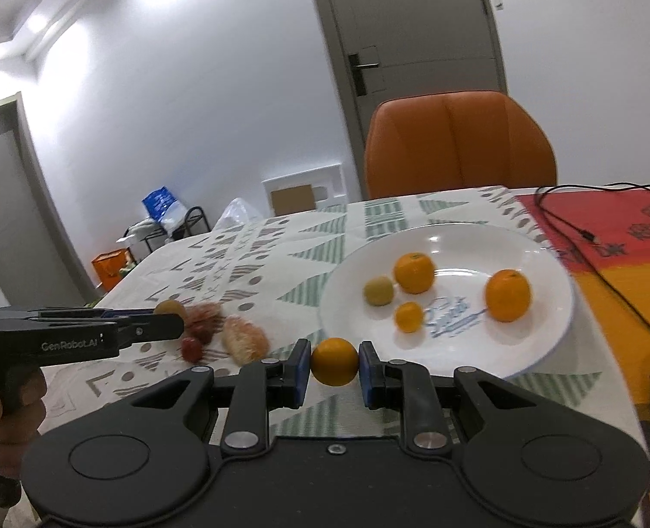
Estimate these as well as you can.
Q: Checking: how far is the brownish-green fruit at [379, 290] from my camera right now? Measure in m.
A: 0.277 m
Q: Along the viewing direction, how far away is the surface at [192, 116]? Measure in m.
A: 1.655 m
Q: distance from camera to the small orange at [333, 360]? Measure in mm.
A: 124 mm
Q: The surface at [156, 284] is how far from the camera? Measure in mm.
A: 465 mm
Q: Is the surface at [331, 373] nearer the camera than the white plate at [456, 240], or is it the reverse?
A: The surface at [331, 373]
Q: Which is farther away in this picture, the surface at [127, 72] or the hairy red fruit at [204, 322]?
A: The surface at [127, 72]
